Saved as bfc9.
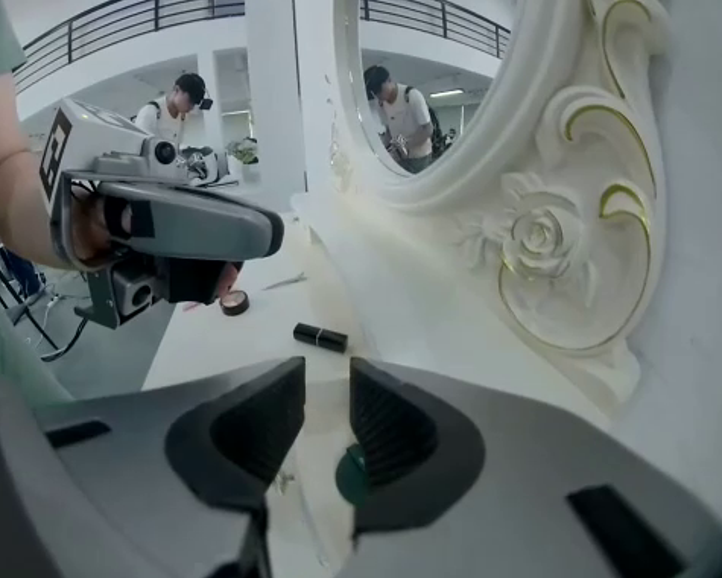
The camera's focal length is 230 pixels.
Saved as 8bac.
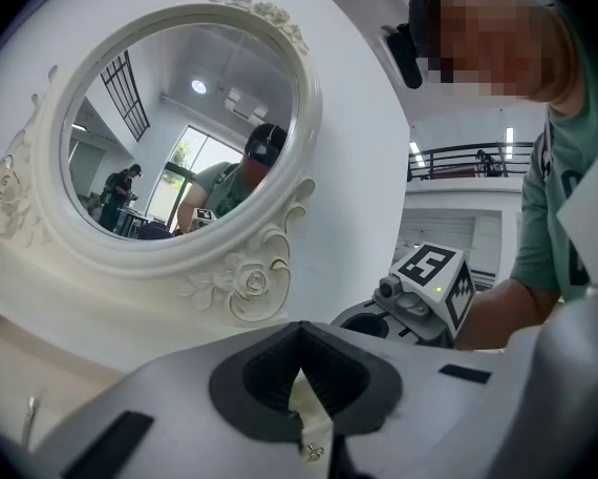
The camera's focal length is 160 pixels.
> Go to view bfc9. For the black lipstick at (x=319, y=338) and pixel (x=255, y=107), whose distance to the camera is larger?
pixel (x=255, y=107)
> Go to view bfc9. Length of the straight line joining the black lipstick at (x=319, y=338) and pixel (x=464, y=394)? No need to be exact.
240 mm
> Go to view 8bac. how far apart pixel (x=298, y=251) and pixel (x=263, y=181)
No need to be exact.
165 mm
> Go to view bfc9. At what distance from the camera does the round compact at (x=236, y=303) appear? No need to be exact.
344 mm
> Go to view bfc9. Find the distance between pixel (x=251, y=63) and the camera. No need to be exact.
708 mm
